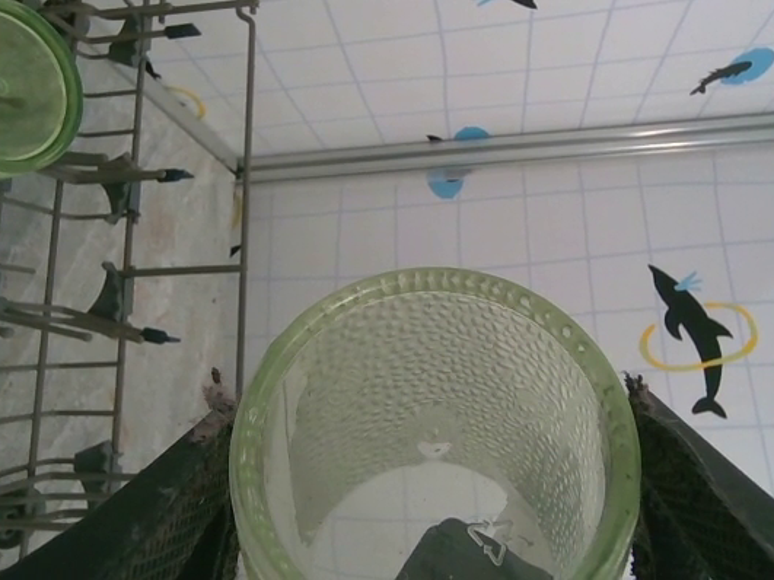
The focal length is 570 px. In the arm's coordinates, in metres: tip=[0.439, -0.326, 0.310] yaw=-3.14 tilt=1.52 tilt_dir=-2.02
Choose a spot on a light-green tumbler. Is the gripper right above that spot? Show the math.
Light-green tumbler: pixel (436, 435)
Going straight down, the gripper lands at: (427, 429)
Error right in the picture ≈ 0.032 m
Error up in the picture ≈ 0.009 m
Picture right, in the arm's axes = (cos(yaw), sin(yaw)) = (cos(-3.14), sin(-3.14)) = (-1.000, -0.002)
Picture up, in the arm's axes = (-sin(yaw), cos(yaw)) = (0.002, -1.000)
Move = error right × picture right + error up × picture up = 0.032 × (-1.000, -0.002) + 0.009 × (0.002, -1.000) = (-0.032, -0.009) m
New position = tip + move = (0.439, -0.326) + (-0.032, -0.009) = (0.407, -0.335) m
Length of the move = √((-0.032)² + (-0.009)²) = 0.033 m
Lined up (within 0.02 m)? 0.033 ≥ 0.02, so no
